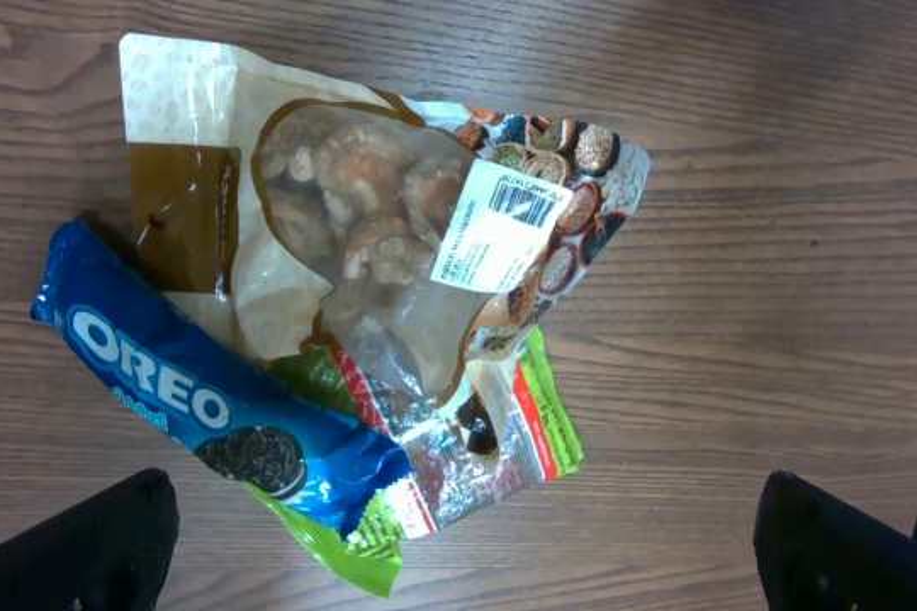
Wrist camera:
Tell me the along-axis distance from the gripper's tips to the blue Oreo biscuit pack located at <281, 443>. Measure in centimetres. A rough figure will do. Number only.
11
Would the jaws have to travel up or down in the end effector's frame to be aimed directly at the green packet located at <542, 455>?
down
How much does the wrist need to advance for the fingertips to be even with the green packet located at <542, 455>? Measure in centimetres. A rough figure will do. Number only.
17
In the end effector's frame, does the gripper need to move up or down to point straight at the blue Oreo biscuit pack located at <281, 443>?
down
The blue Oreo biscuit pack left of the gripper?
Yes
